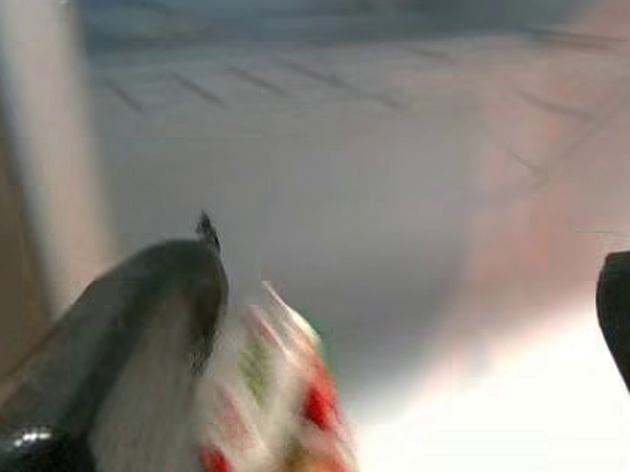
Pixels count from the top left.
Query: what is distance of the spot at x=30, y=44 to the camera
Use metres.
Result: Roughly 0.101 m
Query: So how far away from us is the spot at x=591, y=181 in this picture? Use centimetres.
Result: Roughly 41.5 cm
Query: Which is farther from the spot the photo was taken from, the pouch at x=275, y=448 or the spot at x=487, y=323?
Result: The spot at x=487, y=323
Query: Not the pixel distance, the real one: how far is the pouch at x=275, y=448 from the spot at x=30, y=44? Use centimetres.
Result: Roughly 16.8 cm
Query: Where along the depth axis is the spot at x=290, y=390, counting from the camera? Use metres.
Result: Roughly 0.222 m
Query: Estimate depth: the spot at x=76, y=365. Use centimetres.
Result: Roughly 6.4 cm
